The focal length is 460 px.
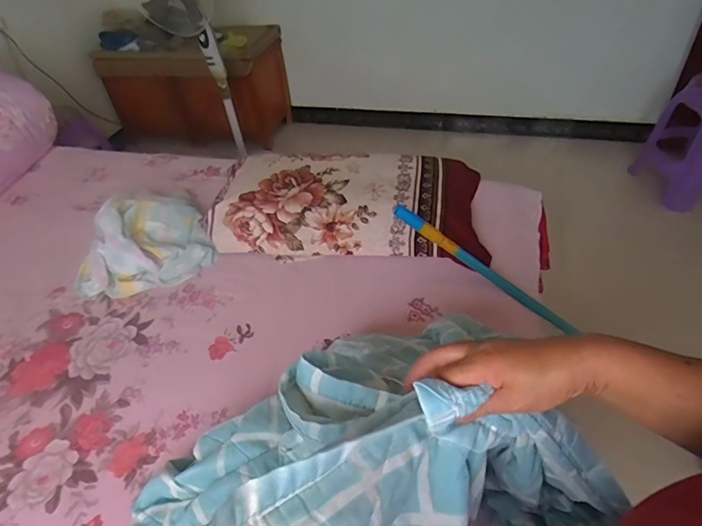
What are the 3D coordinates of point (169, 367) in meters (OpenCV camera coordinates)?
(-0.355, 0.204, 0.901)

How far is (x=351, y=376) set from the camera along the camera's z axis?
55.0 centimetres

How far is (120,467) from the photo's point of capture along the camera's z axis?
0.771 metres

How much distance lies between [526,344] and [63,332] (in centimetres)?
97.8

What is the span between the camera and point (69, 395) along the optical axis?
2.857 feet

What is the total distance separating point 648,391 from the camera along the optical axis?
0.336 meters

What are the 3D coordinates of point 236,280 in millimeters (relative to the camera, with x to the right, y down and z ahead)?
(-264, 40, 1063)

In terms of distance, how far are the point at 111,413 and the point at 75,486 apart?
0.127 meters

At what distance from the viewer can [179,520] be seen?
624mm

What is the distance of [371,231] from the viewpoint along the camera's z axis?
1.063 m

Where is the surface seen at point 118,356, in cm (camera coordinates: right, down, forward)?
(-46.9, 18.9, 93.0)

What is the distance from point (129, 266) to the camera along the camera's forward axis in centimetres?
104.4

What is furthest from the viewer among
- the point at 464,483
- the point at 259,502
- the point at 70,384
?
the point at 70,384

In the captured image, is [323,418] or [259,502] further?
[323,418]

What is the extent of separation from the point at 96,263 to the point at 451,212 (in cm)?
83.2

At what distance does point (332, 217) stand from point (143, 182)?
67.6cm

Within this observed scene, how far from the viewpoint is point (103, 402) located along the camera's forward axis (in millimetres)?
857

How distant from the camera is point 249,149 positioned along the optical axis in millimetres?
2213

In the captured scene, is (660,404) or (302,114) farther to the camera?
(302,114)

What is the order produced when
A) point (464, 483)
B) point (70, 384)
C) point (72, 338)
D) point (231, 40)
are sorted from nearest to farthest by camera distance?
point (464, 483) → point (70, 384) → point (72, 338) → point (231, 40)

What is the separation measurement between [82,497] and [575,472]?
73.3 centimetres

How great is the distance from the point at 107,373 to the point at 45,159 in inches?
36.16

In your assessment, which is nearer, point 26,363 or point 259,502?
point 259,502
